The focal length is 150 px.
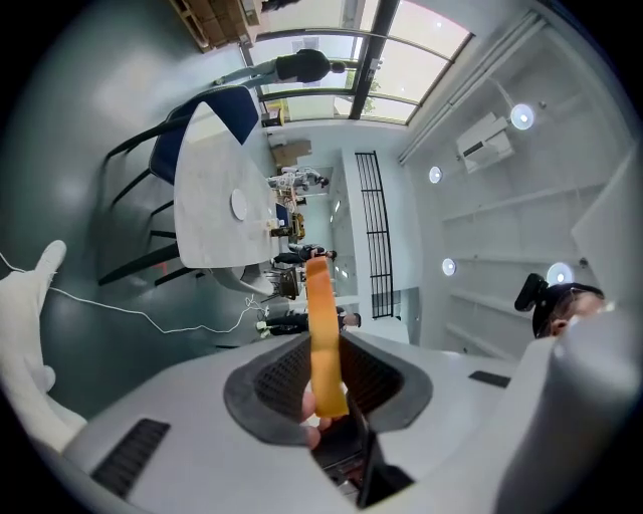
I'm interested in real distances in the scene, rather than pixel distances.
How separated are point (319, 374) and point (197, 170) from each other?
578mm

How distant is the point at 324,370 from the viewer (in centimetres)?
9.8

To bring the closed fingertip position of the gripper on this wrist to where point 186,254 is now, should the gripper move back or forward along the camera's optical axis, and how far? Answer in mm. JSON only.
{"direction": "forward", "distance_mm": 221}

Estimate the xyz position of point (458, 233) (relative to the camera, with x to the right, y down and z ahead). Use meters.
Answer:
(3.732, -0.680, 3.291)

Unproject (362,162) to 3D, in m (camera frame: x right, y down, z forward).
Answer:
(1.398, -3.354, 4.672)

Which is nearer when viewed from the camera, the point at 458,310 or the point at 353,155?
the point at 458,310

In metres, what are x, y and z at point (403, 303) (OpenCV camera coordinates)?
(2.907, 1.630, 4.924)

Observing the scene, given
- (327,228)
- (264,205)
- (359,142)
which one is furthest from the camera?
(327,228)

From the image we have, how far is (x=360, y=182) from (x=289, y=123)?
2832 mm

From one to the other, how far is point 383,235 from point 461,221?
2.37 metres

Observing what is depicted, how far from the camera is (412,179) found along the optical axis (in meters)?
4.79

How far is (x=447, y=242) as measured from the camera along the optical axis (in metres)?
3.68

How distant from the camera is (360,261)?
477.1cm

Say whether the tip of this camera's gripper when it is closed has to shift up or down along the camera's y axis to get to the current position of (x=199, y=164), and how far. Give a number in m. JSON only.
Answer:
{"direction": "up", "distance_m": 0.347}

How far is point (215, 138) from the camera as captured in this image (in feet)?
1.30

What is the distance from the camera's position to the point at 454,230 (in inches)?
134.41

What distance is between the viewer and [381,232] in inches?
186.86

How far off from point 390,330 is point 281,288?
364.6 cm

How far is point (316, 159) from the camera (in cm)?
491.1

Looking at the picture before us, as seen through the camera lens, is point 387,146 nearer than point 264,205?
No

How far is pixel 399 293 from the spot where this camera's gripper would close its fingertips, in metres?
5.62

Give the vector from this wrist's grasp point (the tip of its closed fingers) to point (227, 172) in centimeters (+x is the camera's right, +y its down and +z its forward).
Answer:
(-39.4, -40.7, 40.3)

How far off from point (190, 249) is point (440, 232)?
5.41m

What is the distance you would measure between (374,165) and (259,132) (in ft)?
12.55

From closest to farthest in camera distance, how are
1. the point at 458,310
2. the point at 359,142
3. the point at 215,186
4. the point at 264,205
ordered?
the point at 215,186 < the point at 264,205 < the point at 458,310 < the point at 359,142

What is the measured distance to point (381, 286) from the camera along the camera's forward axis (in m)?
4.81

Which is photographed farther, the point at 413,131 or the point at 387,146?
the point at 387,146
